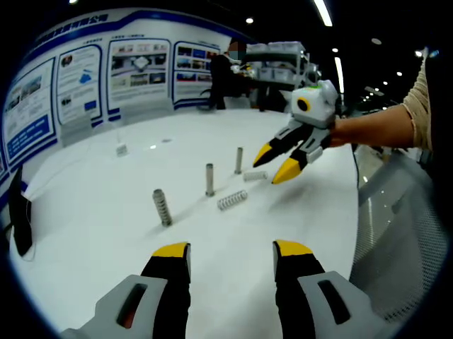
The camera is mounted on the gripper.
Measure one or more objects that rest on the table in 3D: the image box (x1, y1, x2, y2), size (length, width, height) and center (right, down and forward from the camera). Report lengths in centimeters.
1. metal coil spring: [153, 189, 172, 226]; [1.5, 0.8, 5.8]; [-8.4, 5.3, 18.1] cm

